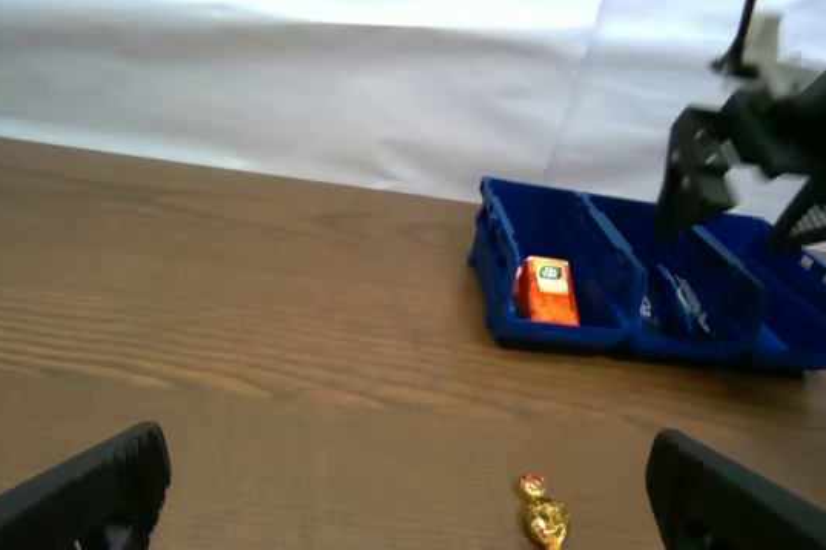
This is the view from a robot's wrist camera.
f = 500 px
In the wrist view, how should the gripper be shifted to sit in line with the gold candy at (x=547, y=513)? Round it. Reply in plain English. The move is 0.07 m to the right and 0.16 m down.
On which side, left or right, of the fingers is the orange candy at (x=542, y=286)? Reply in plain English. Looks like right.
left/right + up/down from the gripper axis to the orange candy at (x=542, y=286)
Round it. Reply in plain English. In the gripper's own frame, pointing the fingers straight at the orange candy at (x=542, y=286) calls for a shift of 0.10 m to the right and 0.11 m down.
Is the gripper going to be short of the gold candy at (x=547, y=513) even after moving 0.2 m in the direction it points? No
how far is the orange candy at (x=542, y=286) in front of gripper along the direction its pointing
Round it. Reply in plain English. 0.28 m.
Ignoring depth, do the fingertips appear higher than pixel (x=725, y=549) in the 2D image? Yes.
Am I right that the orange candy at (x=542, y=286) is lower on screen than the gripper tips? No.
